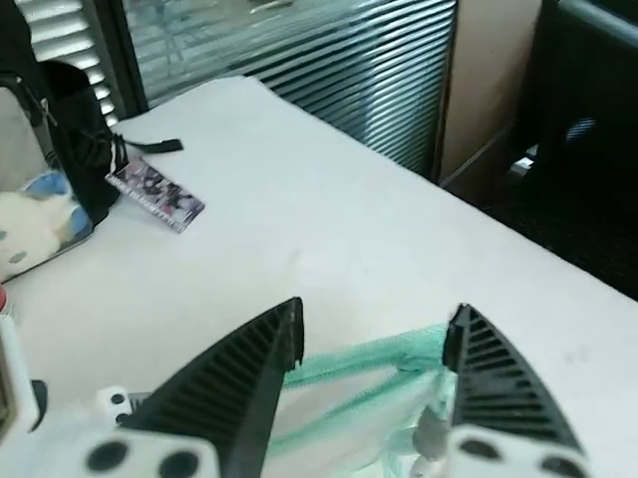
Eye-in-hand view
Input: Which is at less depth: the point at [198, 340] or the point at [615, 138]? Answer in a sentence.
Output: Looking at the point at [198, 340] and the point at [615, 138], what sits nearer the lens is the point at [198, 340].
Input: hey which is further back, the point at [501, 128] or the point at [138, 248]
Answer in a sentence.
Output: Of the two, the point at [501, 128] and the point at [138, 248], the farther is the point at [501, 128].
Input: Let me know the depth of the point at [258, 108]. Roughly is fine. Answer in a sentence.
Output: Measured from the camera, the point at [258, 108] is 668 millimeters away.
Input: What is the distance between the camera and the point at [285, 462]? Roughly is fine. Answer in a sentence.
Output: In this image, the depth of the point at [285, 462] is roughly 329 millimeters.
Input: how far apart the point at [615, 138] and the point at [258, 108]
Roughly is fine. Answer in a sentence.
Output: The point at [615, 138] and the point at [258, 108] are 475 millimeters apart.
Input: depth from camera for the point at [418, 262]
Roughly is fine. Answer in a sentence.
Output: The point at [418, 262] has a depth from the camera of 466 millimeters.
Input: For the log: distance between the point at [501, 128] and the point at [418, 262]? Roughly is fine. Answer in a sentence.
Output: Measured in 3D, the distance from the point at [501, 128] to the point at [418, 262] is 1119 millimeters.
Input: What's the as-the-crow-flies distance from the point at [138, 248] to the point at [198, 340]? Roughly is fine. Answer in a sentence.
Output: Measured point to point, the point at [138, 248] and the point at [198, 340] are 138 millimeters apart.
